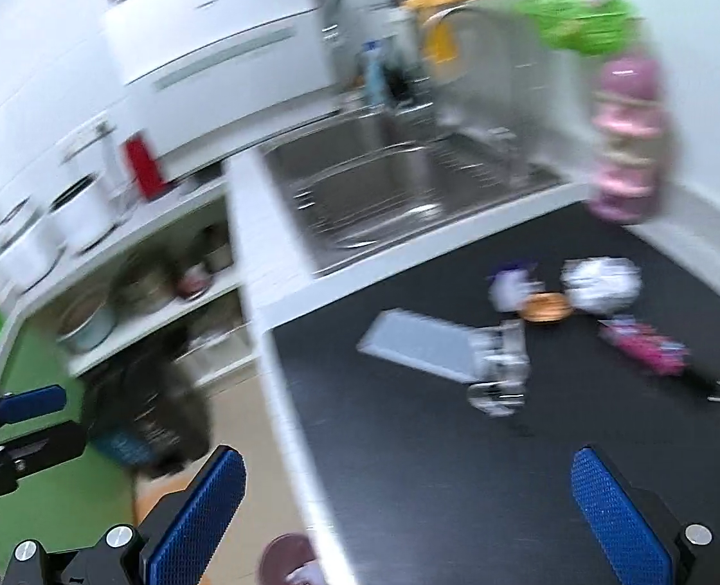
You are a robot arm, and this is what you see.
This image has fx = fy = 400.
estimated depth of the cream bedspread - No cream bedspread visible
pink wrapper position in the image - (x=643, y=346)
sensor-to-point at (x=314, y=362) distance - 0.37 meters
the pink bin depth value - 0.85 meters
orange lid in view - Yes
